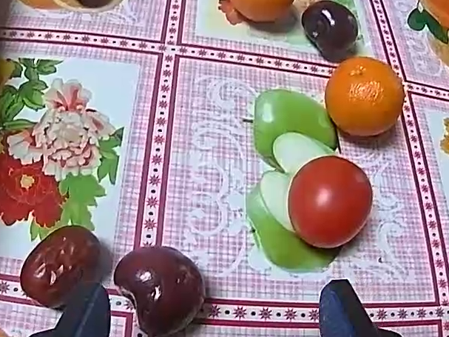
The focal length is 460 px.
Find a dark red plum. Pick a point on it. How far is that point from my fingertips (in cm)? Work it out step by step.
Where the fingertips would meet: pixel (212, 291), depth ≈ 13.1 cm
Dark red plum: pixel (159, 290), depth ≈ 13.9 cm
Ahead = object depth − fingertip depth = 13.9 − 13.1 = 0.8 cm
Right of the fingertips ≈ -1.7 cm
Down from the fingertips ≈ 0.2 cm
Total distance = √(ahead² + right² + down²) = √(0.8² + (-1.7)² + 0.2²) = 1.9 cm
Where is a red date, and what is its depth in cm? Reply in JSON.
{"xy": [57, 275], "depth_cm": 14.1}
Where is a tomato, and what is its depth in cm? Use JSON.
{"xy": [328, 201], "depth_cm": 15.8}
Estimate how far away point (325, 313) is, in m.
0.113
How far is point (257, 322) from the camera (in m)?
0.157
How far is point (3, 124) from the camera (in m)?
0.180
